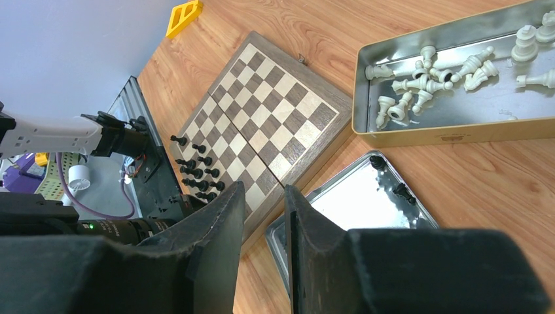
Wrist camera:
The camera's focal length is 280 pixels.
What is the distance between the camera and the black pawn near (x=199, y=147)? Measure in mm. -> 500
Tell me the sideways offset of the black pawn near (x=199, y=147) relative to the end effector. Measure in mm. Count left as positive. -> 129
